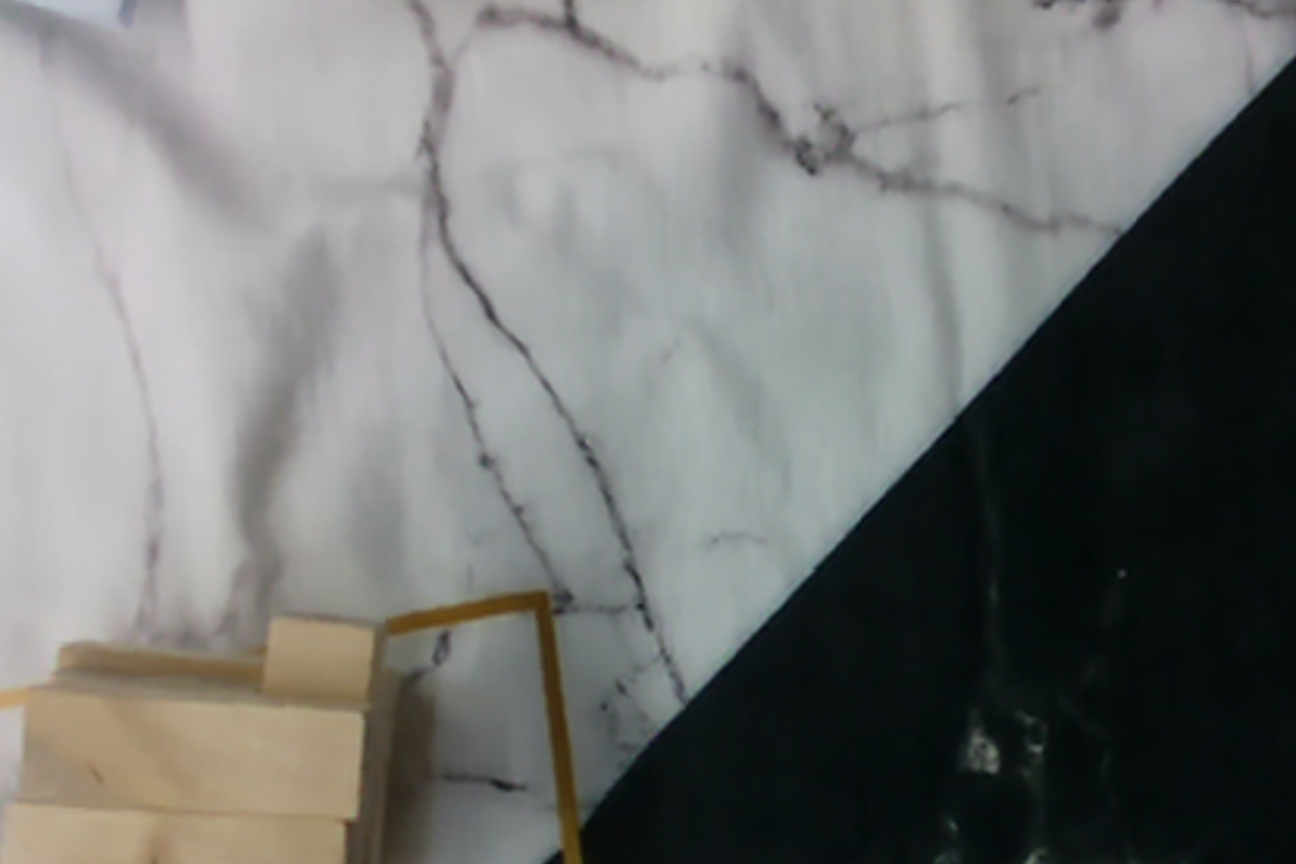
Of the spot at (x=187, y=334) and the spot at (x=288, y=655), the spot at (x=288, y=655) is higher.
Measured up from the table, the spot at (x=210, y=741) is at 9 cm.
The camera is 42 cm above the table.
